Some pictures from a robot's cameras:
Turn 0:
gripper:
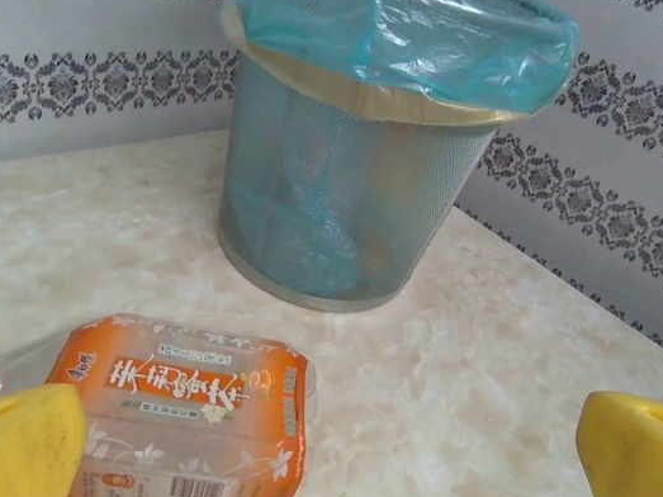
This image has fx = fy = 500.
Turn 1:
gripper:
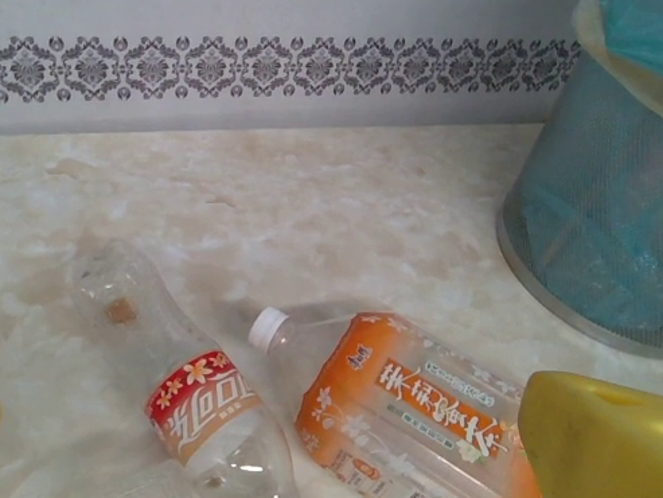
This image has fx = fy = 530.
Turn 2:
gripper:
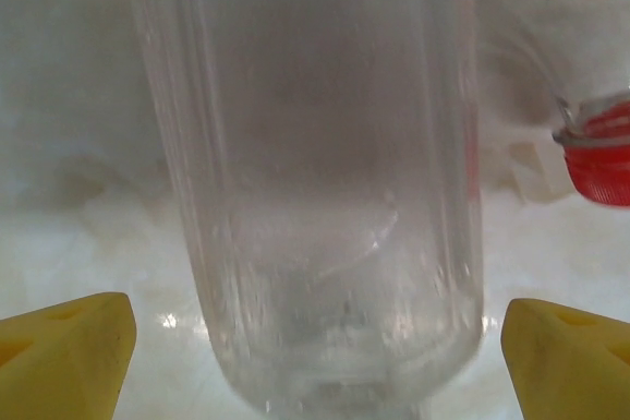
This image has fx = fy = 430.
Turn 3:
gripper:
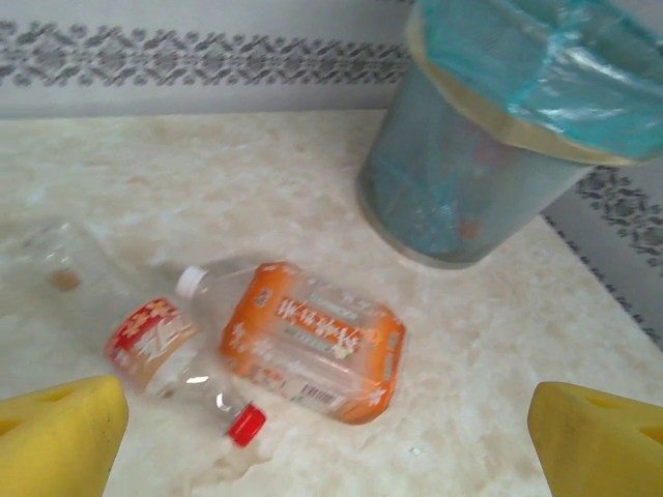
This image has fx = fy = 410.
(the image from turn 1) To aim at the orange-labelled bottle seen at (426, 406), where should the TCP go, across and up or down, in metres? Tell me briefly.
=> The move is 0.095 m right and 0.164 m down.
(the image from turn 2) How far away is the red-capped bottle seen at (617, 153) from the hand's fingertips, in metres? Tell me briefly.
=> About 0.075 m.
